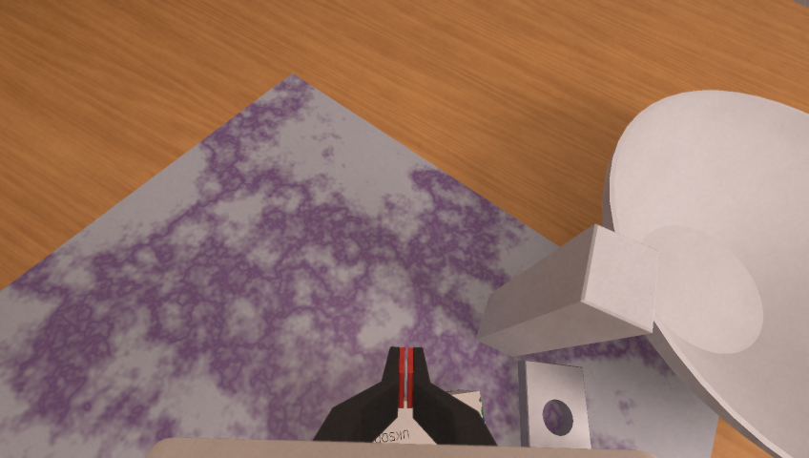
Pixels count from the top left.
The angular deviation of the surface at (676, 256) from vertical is 90 degrees.
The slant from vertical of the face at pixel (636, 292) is 90 degrees.
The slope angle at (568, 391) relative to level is 0 degrees.
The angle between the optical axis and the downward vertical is 26 degrees.
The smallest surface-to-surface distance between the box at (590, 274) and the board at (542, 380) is 0.4 cm.
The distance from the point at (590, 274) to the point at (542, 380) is 11.1 cm.
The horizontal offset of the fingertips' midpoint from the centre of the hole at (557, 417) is 9.6 cm.
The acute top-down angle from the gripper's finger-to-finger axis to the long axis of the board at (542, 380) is 85 degrees.
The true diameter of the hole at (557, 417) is 1.8 cm.
